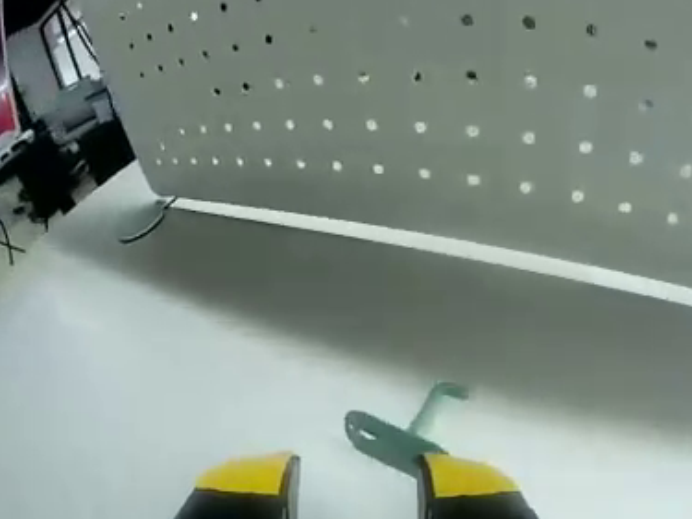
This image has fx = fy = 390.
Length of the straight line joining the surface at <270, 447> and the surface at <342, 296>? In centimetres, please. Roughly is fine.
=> Around 9 centimetres, point to point.
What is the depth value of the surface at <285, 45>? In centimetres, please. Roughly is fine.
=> Somewhere near 18 centimetres.
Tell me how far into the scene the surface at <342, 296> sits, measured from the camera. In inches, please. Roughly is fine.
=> 8 inches, roughly.
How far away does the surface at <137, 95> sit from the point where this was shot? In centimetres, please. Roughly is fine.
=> 26 centimetres or so.
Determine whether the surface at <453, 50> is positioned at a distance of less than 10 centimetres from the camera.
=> No
